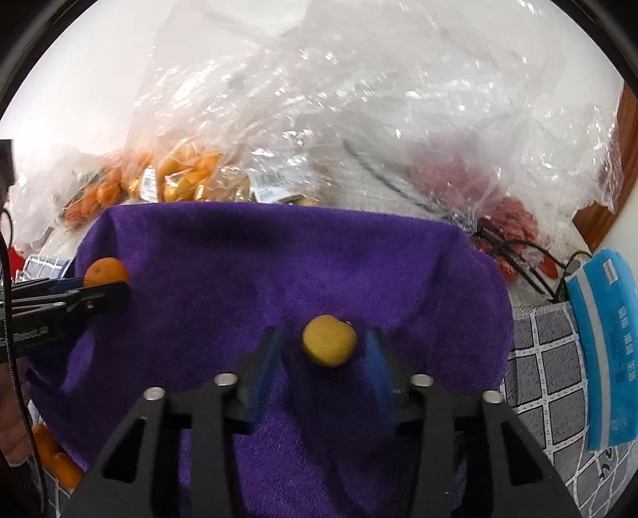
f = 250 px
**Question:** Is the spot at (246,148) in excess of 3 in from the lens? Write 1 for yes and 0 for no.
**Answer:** 1

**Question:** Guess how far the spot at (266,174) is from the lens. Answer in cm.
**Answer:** Looks like 17.6 cm.

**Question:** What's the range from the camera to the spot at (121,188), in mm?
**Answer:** 249 mm.

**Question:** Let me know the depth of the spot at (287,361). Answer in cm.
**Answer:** Its depth is about 12.6 cm.

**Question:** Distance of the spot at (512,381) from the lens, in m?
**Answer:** Estimated at 0.113 m.

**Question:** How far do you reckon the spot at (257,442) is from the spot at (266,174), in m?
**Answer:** Around 0.179 m.

